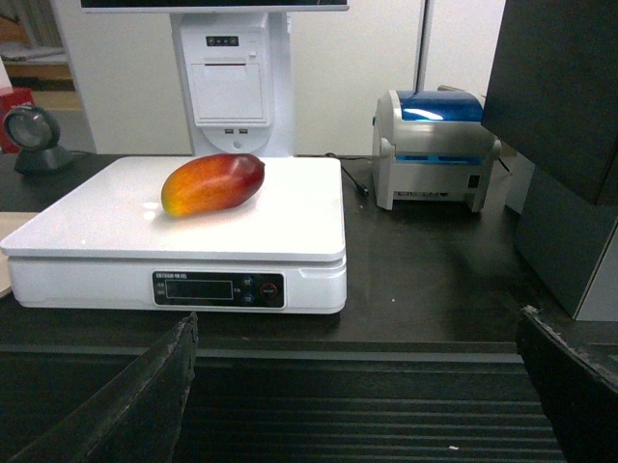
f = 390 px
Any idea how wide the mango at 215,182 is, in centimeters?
Looks like 5.9 centimeters.

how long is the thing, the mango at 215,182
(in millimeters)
Somewhere around 113 millimeters.

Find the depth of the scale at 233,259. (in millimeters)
Around 375 millimeters.

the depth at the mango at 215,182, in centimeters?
I'd estimate 41.8 centimeters.

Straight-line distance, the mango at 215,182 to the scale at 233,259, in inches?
My estimate is 3.7 inches.

